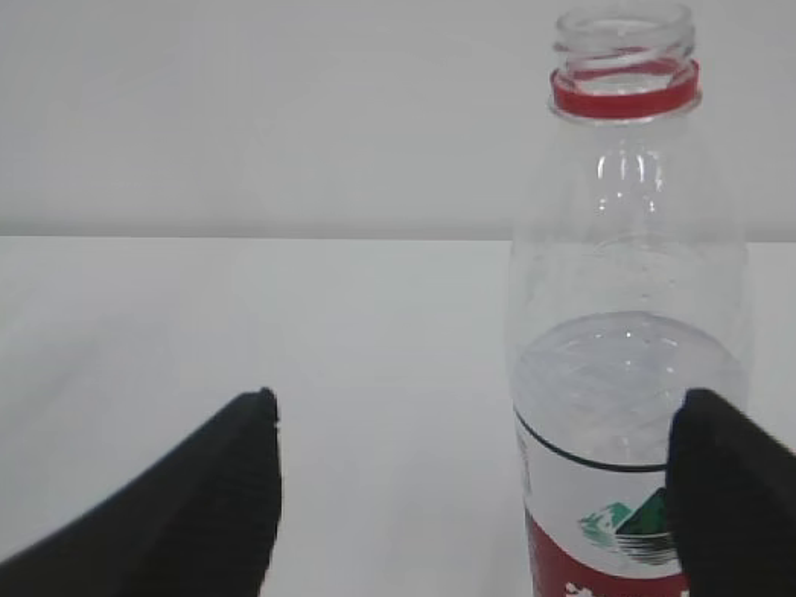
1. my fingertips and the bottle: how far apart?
6.8 cm
